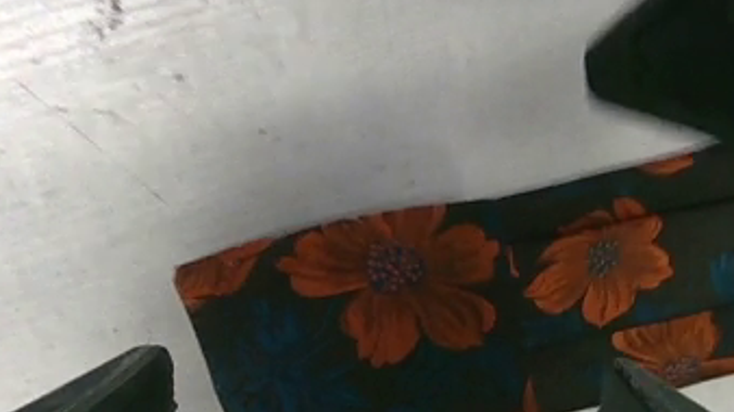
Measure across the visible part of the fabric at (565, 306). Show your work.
Actual size ~ 6.8 cm
Edge pixels: (542, 189), (585, 406)
Size in pixels = sqrt((585 - 542)**2 + (406 - 189)**2) = 221 px
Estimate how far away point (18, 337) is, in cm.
23.6
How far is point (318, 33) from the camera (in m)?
0.235
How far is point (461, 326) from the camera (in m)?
0.202
